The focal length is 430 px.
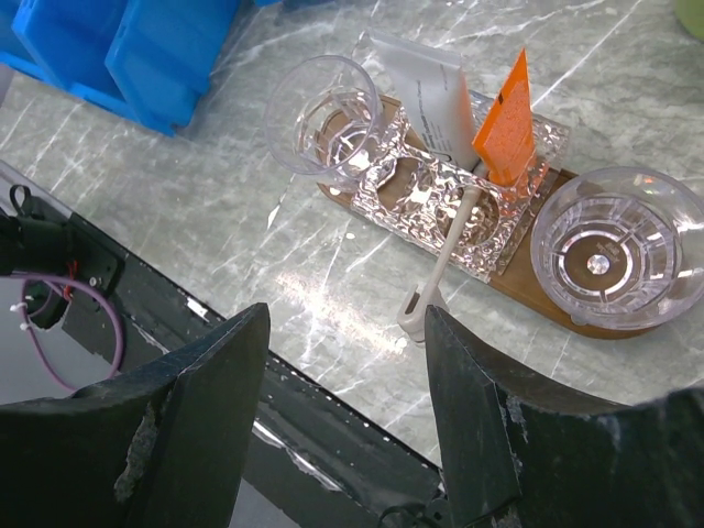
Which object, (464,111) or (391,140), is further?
(391,140)

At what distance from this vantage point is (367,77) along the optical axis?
0.279 metres

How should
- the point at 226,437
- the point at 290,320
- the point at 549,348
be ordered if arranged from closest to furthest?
the point at 226,437
the point at 549,348
the point at 290,320

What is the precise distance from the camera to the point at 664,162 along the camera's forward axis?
1.029 ft

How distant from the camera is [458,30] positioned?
380 mm

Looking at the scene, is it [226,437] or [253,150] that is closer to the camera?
[226,437]

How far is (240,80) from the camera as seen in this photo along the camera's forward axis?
463 millimetres

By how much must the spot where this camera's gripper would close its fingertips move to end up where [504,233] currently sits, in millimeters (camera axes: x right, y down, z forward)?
(87, -34, 97)

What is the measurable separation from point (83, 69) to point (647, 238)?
1.897 feet

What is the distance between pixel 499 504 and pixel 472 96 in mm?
241

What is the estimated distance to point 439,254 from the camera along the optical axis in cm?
26.5

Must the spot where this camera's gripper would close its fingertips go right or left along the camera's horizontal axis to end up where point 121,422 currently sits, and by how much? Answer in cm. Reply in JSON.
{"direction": "left", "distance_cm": 2.8}

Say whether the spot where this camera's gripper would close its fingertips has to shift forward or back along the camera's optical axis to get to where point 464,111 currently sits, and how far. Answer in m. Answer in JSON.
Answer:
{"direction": "forward", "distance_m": 0.072}

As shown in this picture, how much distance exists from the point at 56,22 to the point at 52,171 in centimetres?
19.6

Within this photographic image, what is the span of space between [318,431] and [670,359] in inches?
11.19

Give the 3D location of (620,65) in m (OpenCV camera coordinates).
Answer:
(0.201, -0.152, 0.330)

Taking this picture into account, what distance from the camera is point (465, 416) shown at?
0.088 meters

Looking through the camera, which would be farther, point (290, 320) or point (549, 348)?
point (290, 320)

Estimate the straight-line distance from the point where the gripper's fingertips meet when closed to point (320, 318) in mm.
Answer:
257

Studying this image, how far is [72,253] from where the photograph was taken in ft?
1.684

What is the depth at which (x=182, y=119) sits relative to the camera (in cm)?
47.0

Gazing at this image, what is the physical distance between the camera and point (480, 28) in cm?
37.3

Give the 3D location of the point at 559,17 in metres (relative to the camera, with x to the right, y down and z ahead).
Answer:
(0.163, -0.200, 0.350)

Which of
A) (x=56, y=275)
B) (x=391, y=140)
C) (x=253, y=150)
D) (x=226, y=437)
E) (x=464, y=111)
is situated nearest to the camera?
(x=226, y=437)

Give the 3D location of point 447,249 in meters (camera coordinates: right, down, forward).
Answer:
(0.049, -0.007, 0.246)

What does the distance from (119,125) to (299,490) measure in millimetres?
464

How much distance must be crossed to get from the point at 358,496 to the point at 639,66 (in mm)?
413
